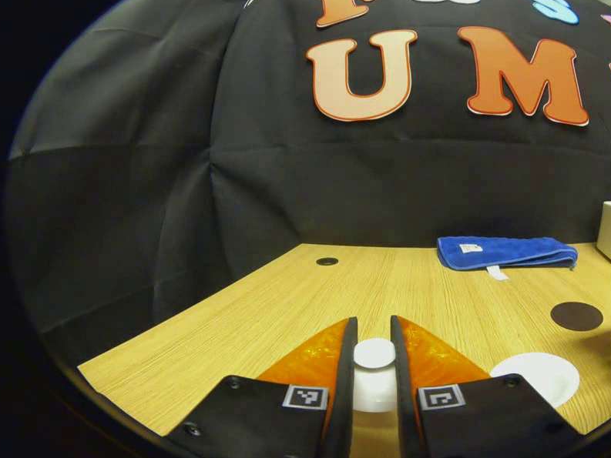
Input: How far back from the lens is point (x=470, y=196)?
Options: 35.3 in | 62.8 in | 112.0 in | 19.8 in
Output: 19.8 in
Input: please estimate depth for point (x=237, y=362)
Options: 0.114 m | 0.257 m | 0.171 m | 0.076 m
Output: 0.257 m
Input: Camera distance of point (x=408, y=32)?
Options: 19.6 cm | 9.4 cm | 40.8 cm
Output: 40.8 cm
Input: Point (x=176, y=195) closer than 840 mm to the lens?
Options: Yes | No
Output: Yes
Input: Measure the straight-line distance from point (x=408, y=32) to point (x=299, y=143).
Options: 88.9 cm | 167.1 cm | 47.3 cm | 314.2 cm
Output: 47.3 cm
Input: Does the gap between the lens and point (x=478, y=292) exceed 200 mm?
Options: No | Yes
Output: Yes
